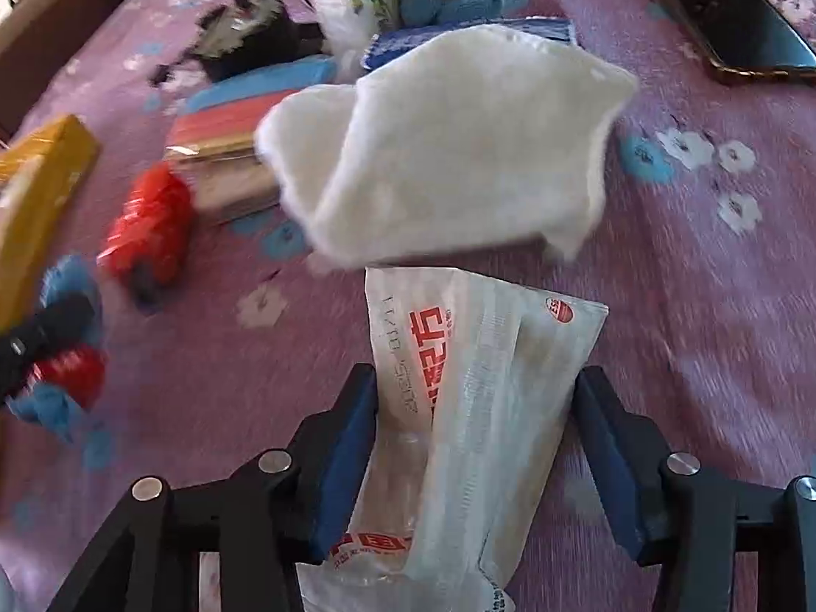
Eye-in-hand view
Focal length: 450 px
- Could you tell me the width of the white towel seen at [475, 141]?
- Approximately 61 mm.
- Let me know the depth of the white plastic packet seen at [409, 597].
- Approximately 80 mm.
